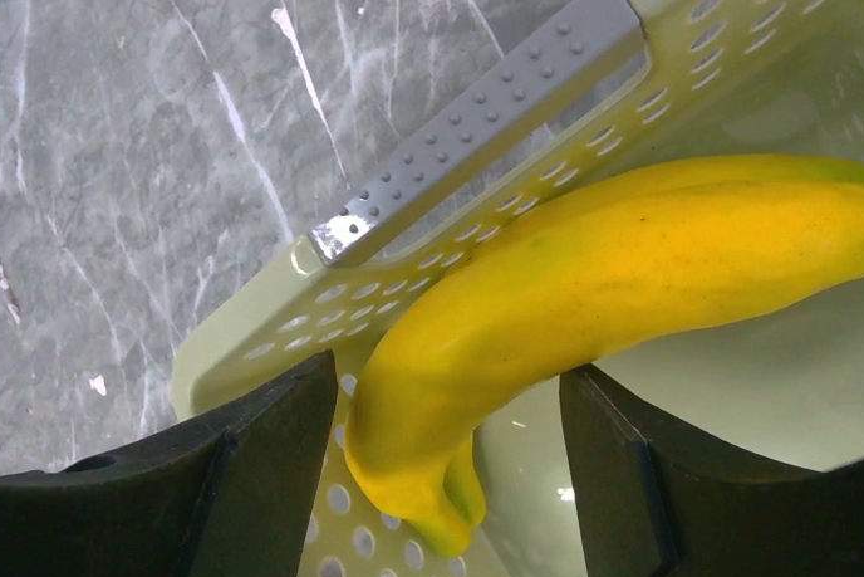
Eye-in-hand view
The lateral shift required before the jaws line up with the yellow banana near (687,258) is 5.0 cm to the right.
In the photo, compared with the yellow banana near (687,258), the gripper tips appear lower.
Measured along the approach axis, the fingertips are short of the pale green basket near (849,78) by 6.1 cm.
